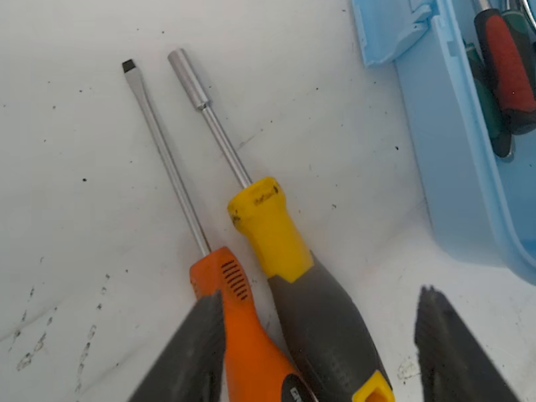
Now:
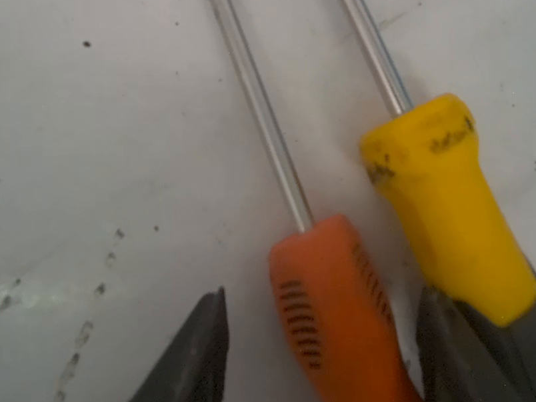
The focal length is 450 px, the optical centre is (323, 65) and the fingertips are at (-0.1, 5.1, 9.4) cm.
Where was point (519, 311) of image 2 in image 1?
[300, 273]
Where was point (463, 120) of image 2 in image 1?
[272, 188]
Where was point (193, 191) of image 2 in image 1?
[146, 247]
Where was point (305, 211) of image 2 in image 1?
[207, 248]
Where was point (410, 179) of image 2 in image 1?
[246, 220]
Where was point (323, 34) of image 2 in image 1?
[212, 154]
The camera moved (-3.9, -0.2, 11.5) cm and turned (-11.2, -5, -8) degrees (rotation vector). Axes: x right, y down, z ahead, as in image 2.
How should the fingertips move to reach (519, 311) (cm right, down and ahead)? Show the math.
Match in image 1: (300, 273)
Lens distortion: small
Without the rotation = (300, 273) rotated by (11.2, 5, 8) degrees = (319, 172)
Shift in x = 319 - 519 = -200 px
Pixels from centre = 319 - 323 = -4 px
Depth = (focal length · move right - pixels from centre · move ahead) / shift = (450 · (-3.9) - (-4) · 11.5) / (-200) = (-1755 - (-46)) / (-200) = -1709 / (-200) = 8.5 cm
Right of the camera ≈ 3.7 cm
Down from the camera ≈ 4.4 cm
Offset = (right, down, depth) - fingertips = (3.7, 4.4, 8.5) - (-0.1, 5.1, 9.4) = (3.8, -0.7, -0.9) cm
Would closing now pinch that exact spot? maybe
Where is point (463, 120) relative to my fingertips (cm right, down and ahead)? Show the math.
Match in image 1: (272, 188)
Lens distortion: small
Without the rotation = (272, 188) rotated by (11.2, 5, 8) degrees = (303, 92)
Shift in x = 303 - 463 = -160 px
Pixels from centre = 303 - 323 = -20 px
Depth = (focal length · move right - pixels from centre · move ahead) / shift = (450 · (-3.9) - (-20) · 11.5) / (-160) = (-1755 - (-230)) / (-160) = -1525 / (-160) = 9.5 cm
Right of the camera = (x - centre x) · depth / focal length = (463 - 323) · 9.5 / 450 = 3.0 cm
Down from the camera = (y - centre y) · depth / focal length = (120 - 65) · 9.5 / 450 = 1.2 cm
Offset = (right, down, depth) - fingertips = (3.0, 1.2, 9.5) - (-0.1, 5.1, 9.4) = (3.1, -3.9, 0.1) cm
Would closing now pinch that exact spot? no
